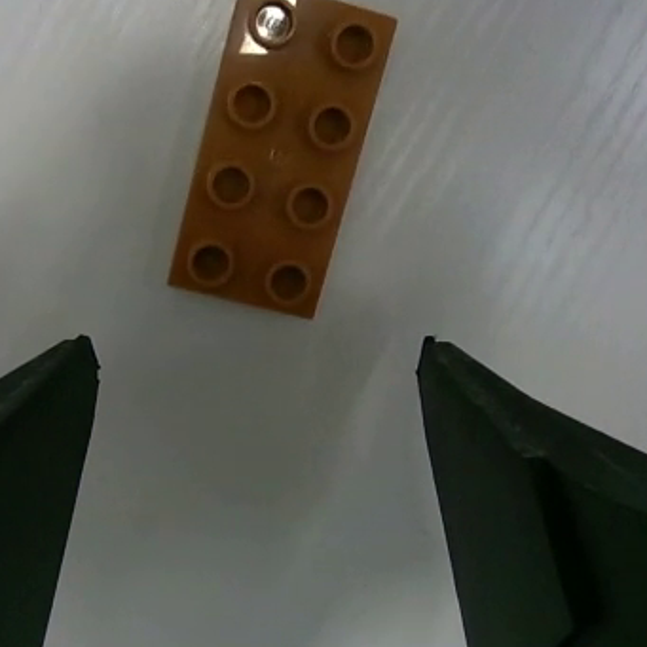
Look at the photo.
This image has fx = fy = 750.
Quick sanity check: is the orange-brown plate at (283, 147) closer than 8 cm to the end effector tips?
Yes
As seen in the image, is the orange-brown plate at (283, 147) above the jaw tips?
Yes
